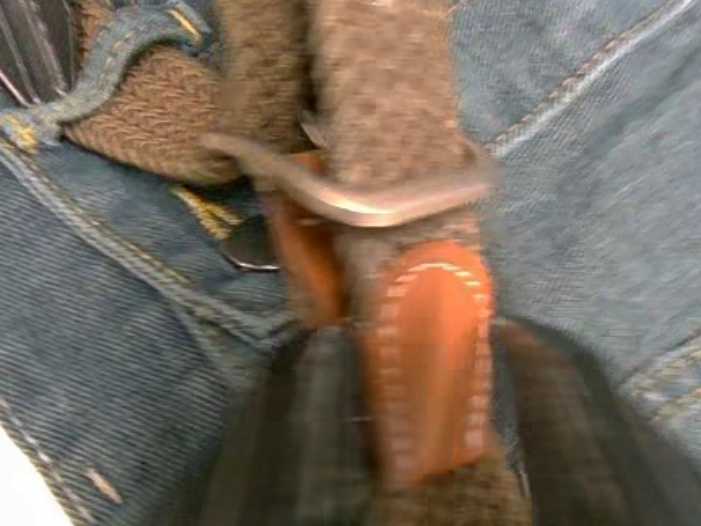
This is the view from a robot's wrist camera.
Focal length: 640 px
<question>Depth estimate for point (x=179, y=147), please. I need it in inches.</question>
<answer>The camera sees point (x=179, y=147) at a depth of 5.0 in.</answer>
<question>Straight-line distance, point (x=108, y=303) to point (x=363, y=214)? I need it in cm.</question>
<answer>As the crow flies, point (x=108, y=303) to point (x=363, y=214) is 5.6 cm.</answer>
